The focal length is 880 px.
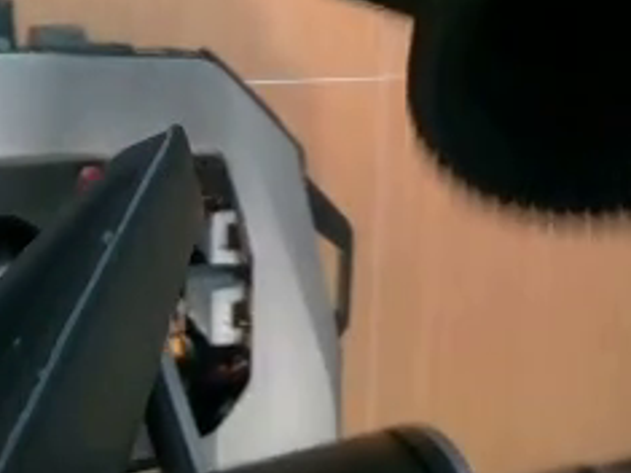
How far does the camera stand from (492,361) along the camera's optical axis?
1.482 metres

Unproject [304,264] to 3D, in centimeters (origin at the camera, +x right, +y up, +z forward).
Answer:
(-0.8, -3.1, 101.3)

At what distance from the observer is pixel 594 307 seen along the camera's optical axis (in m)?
1.552

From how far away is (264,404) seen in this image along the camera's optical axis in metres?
1.042

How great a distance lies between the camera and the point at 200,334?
106.8cm

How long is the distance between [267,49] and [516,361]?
70.6 centimetres

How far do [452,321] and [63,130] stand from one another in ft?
2.492

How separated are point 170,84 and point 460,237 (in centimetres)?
64.1

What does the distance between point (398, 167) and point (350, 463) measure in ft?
2.909

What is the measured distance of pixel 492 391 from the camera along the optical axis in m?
1.500

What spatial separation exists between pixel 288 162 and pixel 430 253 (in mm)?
471

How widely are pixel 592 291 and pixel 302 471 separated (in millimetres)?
1203

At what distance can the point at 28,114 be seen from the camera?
0.847 m

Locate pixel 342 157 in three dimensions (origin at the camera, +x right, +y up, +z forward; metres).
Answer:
(0.042, 0.115, 1.264)

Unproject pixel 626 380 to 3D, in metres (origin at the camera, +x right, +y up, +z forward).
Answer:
(0.604, -0.280, 1.638)

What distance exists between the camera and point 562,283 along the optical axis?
150.0 centimetres

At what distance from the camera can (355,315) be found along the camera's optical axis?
1.345 metres

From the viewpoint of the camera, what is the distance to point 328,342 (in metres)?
1.040
